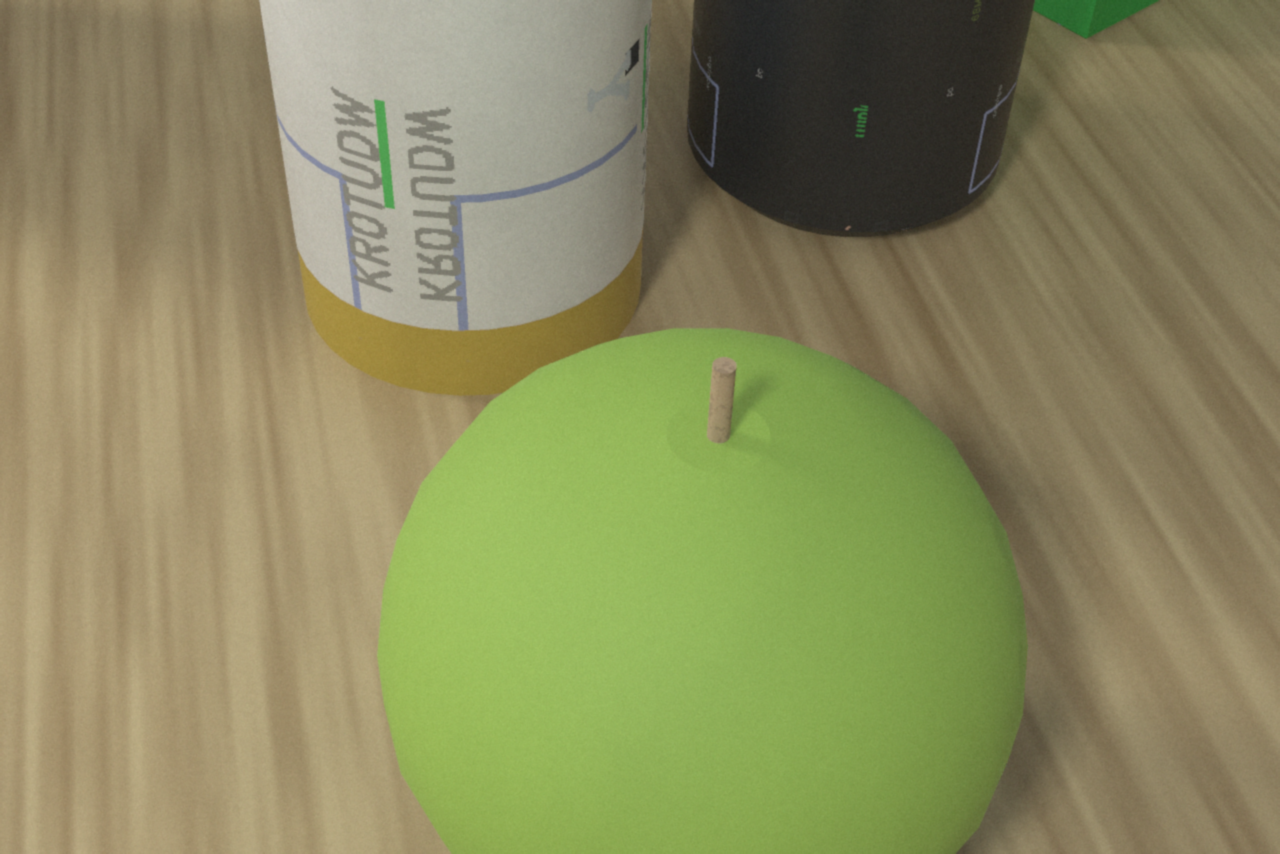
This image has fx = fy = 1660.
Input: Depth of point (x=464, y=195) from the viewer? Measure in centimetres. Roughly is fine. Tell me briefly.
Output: I'd say 25 cm.
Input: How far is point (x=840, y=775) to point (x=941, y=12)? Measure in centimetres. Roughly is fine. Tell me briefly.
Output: Close to 15 cm.
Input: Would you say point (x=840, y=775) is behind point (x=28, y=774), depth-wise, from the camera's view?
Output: No.
